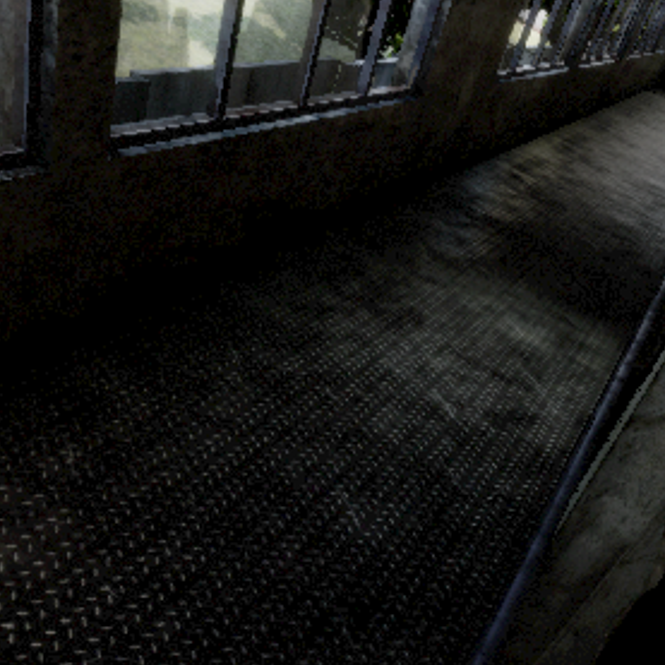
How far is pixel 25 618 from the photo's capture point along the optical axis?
251cm

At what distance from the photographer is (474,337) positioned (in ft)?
17.7

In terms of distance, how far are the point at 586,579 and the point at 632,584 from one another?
0.63 feet

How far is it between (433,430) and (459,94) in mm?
4445

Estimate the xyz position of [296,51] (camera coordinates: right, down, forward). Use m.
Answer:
(-1.41, -11.25, 34.85)

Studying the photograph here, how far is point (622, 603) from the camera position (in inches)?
125

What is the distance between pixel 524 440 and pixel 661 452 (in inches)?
59.0

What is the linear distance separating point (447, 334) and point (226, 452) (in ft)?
7.27

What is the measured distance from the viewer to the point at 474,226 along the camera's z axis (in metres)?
7.42

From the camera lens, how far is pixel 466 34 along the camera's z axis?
7125mm

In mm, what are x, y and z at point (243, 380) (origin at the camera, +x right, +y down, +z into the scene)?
(-467, 290, 4128)

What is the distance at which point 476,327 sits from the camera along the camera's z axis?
5.53m

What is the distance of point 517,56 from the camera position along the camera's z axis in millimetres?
9155

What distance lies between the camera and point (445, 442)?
13.6 feet

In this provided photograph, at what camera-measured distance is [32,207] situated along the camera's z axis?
11.2 feet

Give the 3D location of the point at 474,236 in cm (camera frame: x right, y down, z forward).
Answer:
(130, -80, 719)
